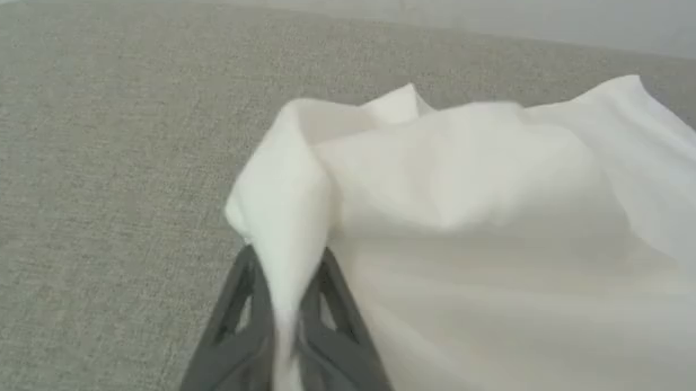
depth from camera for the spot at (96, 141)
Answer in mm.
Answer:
240 mm
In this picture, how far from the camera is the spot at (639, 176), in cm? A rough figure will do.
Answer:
24 cm
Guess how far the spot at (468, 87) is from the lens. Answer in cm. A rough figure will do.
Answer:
29 cm
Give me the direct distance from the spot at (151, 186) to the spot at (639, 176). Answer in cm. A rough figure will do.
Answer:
20 cm
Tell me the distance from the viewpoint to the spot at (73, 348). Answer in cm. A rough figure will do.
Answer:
16 cm
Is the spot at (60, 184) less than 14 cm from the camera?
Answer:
no
